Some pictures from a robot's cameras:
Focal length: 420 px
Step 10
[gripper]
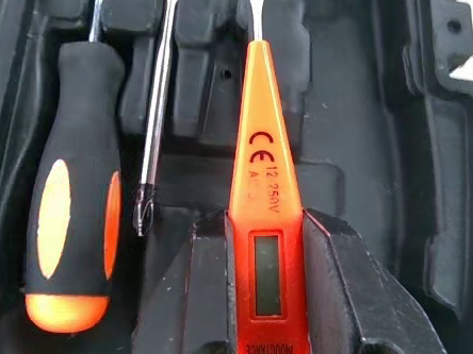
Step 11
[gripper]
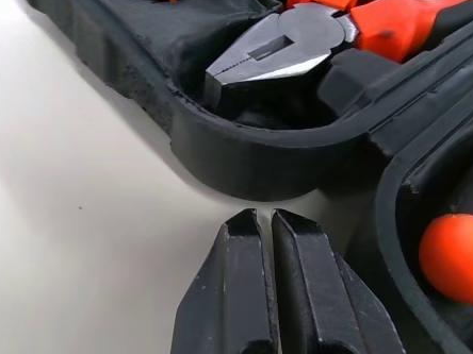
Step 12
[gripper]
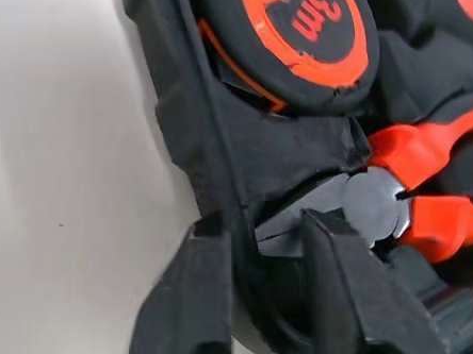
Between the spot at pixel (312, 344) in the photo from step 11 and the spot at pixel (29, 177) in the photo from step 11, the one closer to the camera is the spot at pixel (312, 344) in the photo from step 11.
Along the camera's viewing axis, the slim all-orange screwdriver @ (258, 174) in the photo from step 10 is 96 mm out.
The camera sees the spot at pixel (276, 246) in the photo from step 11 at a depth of 94 mm.
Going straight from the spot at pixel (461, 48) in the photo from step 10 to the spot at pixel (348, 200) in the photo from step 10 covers 58 mm.
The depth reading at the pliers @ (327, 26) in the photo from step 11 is 119 mm.
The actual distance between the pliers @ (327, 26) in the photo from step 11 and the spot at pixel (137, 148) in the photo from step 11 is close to 63 mm.
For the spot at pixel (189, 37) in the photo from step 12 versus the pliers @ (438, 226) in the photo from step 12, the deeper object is the pliers @ (438, 226) in the photo from step 12.
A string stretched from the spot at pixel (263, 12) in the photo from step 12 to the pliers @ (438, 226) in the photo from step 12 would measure 75 mm.
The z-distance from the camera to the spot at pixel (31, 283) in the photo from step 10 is 105 mm.
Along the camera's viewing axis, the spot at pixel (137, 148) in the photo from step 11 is 119 mm out.
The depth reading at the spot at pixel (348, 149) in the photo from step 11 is 95 mm.
